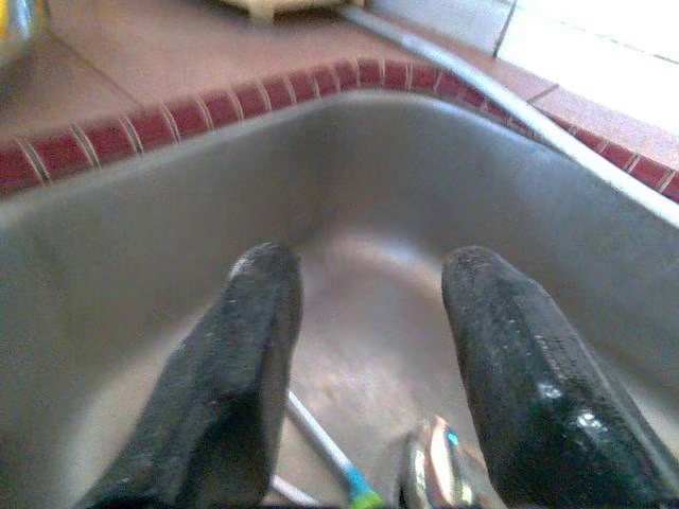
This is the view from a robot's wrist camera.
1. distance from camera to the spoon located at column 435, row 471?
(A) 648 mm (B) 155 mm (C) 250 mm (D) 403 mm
C
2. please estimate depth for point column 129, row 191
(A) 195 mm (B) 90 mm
A
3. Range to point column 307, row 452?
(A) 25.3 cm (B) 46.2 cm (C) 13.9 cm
A
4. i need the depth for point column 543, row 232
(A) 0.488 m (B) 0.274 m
B
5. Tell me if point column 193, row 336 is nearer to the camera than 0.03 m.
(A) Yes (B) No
B
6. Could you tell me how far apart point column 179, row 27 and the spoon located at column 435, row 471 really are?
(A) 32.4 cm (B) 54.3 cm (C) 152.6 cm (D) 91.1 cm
A
